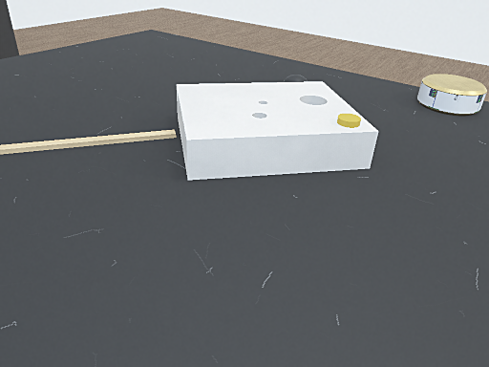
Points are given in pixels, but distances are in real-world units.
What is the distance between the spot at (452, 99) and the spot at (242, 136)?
338 mm
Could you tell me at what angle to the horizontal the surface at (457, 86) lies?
1 deg
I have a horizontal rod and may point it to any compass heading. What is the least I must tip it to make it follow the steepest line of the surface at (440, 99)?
90 deg
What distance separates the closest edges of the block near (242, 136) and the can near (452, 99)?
160 mm
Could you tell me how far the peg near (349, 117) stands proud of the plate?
6 mm
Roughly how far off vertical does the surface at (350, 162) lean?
0 deg
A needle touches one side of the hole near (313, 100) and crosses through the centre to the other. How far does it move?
32 mm
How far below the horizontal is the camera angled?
32 deg
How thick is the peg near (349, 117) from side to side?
23 mm
